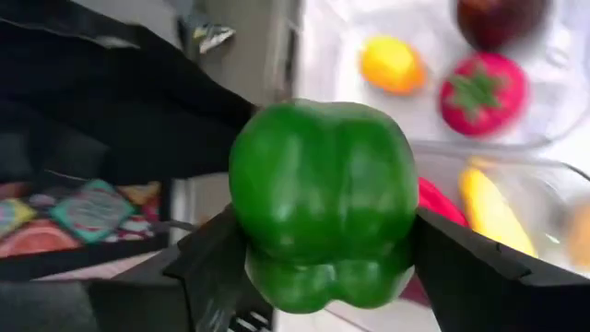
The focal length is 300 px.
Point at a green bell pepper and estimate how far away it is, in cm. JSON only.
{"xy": [324, 178], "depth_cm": 8.3}
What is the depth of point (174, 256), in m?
0.07
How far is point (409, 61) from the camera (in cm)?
29.9
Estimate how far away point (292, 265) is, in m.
0.09
